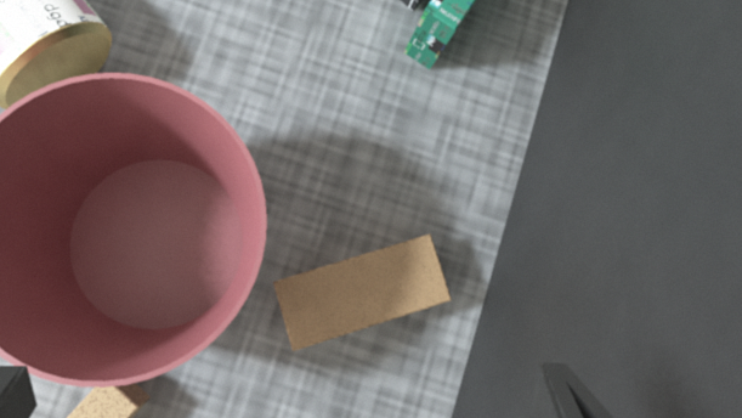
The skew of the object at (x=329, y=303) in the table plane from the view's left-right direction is 17 deg.
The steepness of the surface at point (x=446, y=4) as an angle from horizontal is 0 deg.
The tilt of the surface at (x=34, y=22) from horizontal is 13 deg.
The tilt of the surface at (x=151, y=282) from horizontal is 0 deg.
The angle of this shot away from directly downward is 10 deg.
